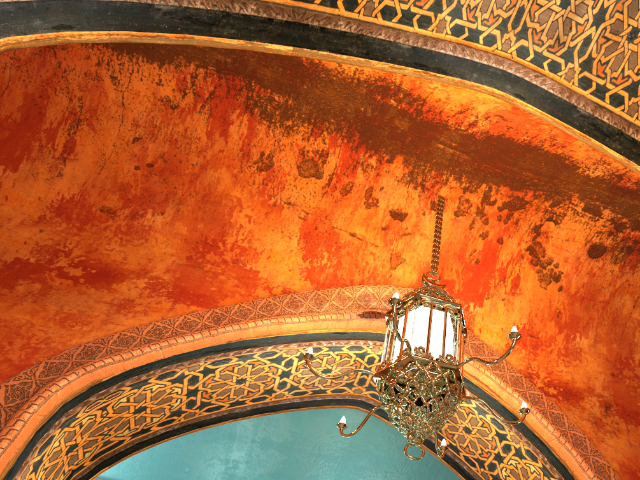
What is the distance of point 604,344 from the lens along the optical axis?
14.3 feet

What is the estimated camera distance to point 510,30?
9.23 feet

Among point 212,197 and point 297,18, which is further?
point 212,197

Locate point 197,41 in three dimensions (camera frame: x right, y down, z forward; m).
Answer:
(-0.51, -0.84, 2.57)

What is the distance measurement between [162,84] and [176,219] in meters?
0.99

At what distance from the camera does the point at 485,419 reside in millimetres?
4166

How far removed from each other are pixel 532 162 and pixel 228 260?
8.05ft

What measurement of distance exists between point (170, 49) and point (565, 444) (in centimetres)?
404

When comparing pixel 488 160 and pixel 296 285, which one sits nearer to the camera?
pixel 488 160

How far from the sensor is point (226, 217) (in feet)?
15.0

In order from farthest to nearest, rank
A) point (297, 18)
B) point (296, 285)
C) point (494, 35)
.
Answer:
point (296, 285), point (494, 35), point (297, 18)

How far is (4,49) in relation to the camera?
218 cm

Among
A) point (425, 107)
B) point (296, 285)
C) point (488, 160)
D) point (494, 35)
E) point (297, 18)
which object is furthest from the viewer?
point (296, 285)

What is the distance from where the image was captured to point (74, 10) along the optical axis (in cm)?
227

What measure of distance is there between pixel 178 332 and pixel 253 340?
1.64 feet

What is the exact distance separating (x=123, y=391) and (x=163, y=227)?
1265mm

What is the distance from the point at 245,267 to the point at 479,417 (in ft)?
7.35

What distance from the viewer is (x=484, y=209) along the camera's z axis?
4436 mm

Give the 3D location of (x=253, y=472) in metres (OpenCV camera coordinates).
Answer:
(-0.68, 2.56, 6.15)

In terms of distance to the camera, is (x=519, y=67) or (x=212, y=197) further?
(x=212, y=197)

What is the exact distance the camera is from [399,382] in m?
2.80

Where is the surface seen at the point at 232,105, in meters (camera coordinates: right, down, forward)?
(-0.64, -1.00, 4.46)

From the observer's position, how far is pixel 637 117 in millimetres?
2639
